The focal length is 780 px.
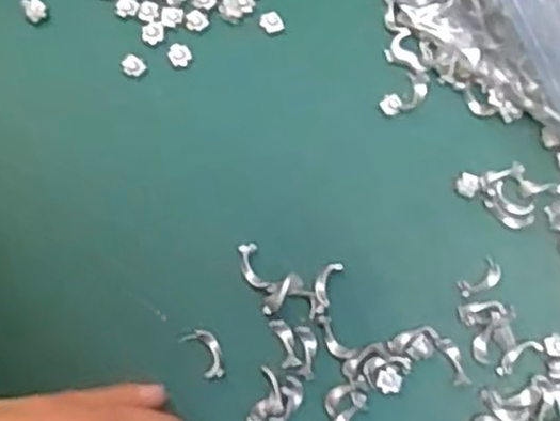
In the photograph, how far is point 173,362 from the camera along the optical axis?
0.299 metres

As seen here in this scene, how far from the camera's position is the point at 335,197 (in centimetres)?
32.2

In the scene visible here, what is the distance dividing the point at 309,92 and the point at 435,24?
6.2 centimetres

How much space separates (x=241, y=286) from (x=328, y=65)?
10.3 cm

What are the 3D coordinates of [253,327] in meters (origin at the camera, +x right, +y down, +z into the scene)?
(-0.010, 0.045, 0.305)

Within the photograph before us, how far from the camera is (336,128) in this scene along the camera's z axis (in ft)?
1.087

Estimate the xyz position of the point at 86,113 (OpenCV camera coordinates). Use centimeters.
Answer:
(-8.1, -4.1, 32.8)

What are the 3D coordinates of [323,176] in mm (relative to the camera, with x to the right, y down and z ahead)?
(18, -14, 324)

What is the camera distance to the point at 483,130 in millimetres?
334

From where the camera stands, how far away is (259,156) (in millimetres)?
325

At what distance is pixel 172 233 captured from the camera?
0.315 meters

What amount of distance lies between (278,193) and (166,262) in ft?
0.174

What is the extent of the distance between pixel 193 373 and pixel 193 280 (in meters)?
0.036

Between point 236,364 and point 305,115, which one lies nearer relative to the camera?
point 236,364

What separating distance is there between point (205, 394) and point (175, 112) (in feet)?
0.384

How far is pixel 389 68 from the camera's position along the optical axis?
0.339 meters

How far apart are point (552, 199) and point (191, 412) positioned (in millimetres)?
170

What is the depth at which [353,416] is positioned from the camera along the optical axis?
0.981 ft

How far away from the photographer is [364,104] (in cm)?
33.4

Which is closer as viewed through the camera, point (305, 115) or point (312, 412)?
point (312, 412)
